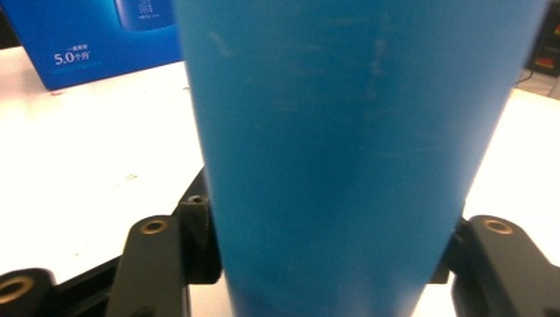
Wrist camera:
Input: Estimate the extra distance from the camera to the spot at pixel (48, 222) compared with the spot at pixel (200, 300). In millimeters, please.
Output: 36
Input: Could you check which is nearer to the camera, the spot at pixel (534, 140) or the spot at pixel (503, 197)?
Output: spot at pixel (503, 197)
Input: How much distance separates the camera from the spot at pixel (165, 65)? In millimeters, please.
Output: 367
